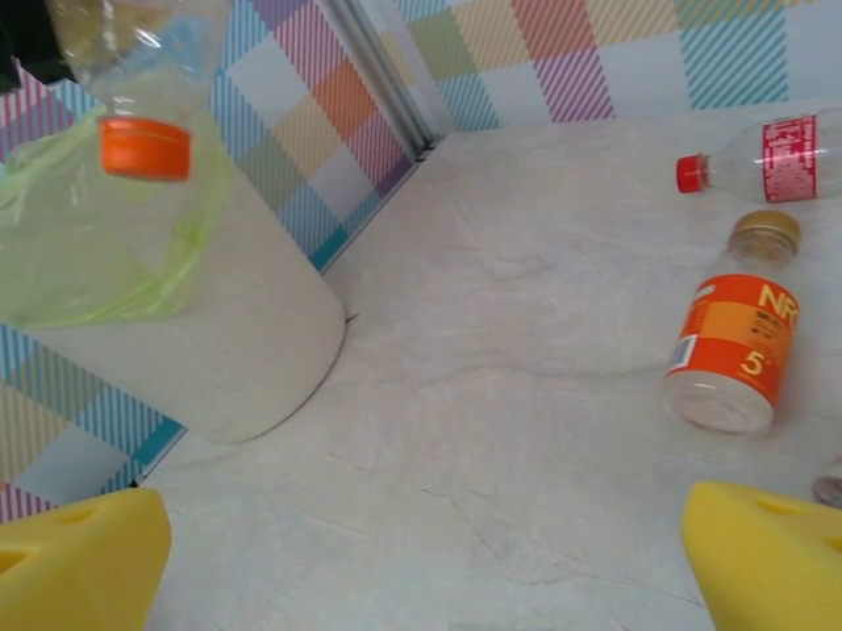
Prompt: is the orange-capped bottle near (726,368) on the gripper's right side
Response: Yep

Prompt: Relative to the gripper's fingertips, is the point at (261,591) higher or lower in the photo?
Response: Lower

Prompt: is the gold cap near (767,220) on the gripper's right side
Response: Yep

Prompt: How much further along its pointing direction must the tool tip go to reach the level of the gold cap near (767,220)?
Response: 0.277 m

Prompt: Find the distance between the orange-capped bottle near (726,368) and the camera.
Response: 0.277 m

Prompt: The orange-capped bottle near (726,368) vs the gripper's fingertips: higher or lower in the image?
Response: Higher

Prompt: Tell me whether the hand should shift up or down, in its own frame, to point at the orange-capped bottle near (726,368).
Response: Down

